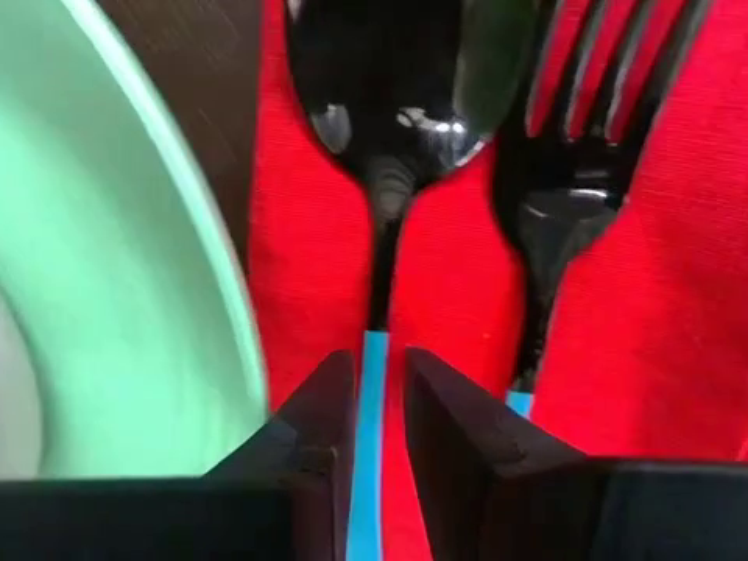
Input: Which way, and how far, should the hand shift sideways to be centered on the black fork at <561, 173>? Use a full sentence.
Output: In the left-right direction, the black fork at <561, 173> is displaced from the claw by 3.2 centimetres right.
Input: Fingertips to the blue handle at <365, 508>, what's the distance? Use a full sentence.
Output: Distance from the claw tips to the blue handle at <365, 508> is estimated at 3.7 centimetres.
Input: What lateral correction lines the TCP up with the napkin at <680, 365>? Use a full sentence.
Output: The lateral move that lines the hand up with the napkin at <680, 365> is 5.9 centimetres right.
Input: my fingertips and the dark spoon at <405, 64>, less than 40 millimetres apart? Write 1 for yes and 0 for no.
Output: 0
